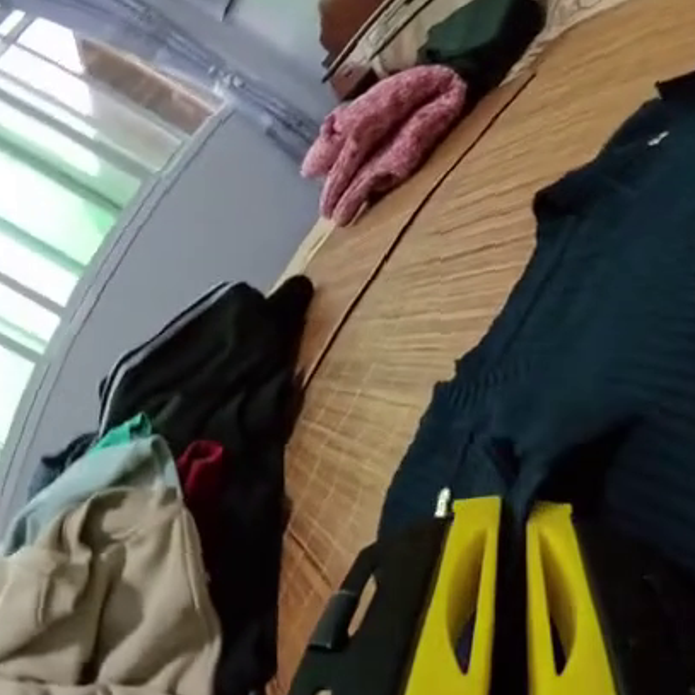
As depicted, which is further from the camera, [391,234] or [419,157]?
[419,157]

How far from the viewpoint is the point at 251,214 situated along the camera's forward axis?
2080 mm

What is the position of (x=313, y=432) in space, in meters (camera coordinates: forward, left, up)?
(0.502, 0.036, -0.085)

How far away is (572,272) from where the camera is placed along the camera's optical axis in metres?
0.264

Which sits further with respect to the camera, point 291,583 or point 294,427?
point 294,427

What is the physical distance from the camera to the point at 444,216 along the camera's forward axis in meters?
0.560

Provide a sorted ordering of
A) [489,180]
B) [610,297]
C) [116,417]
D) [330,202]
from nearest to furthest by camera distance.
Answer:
[610,297]
[489,180]
[116,417]
[330,202]

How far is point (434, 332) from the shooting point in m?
0.397

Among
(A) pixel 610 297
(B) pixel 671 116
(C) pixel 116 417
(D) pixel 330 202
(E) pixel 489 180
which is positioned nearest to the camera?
(A) pixel 610 297

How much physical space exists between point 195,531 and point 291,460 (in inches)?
6.11

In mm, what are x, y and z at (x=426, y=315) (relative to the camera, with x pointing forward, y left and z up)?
(430, -67, 29)

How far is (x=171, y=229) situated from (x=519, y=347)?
1.968 metres

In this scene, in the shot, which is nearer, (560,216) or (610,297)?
(610,297)

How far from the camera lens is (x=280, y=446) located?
0.557 m

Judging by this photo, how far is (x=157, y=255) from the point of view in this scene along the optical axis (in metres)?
1.964

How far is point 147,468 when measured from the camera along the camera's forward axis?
44.7 cm

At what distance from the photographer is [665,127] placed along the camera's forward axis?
27.5 cm

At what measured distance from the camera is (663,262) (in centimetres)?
19.3

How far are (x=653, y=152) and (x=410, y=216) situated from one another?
0.420 meters

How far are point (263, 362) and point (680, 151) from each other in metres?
0.545

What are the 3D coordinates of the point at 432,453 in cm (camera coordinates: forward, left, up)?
(27.3, -4.9, -6.0)

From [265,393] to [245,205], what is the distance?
1.662 metres

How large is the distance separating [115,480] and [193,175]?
1.857 metres
